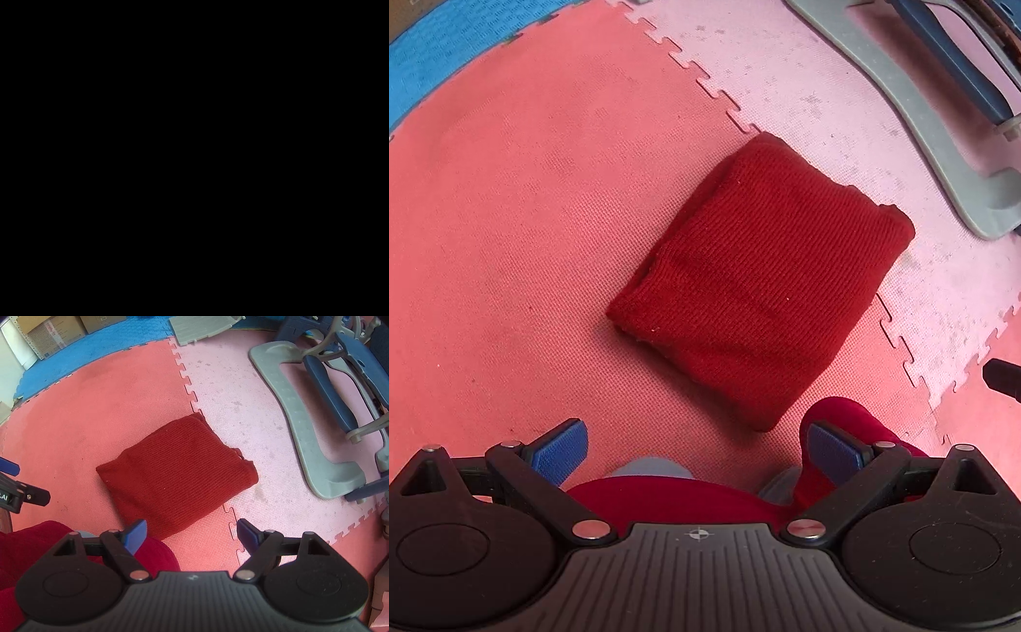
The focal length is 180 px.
straight-line distance the spot at (195, 418) to the pink tile at (243, 396): 0.224 m
straight-line distance the grey panel at (201, 325) to the spot at (118, 369): 0.414 m
straight-line distance the spot at (66, 543) to the spot at (93, 418): 0.600 m
straight-line distance the spot at (154, 497) to the spot at (312, 445): 0.516 m
z offset the spot at (118, 369) from the spot at (66, 543): 0.512 m
the grey panel at (201, 325) depth: 0.580 m
which farther the spot at (195, 418) vs the spot at (93, 418): the spot at (93, 418)
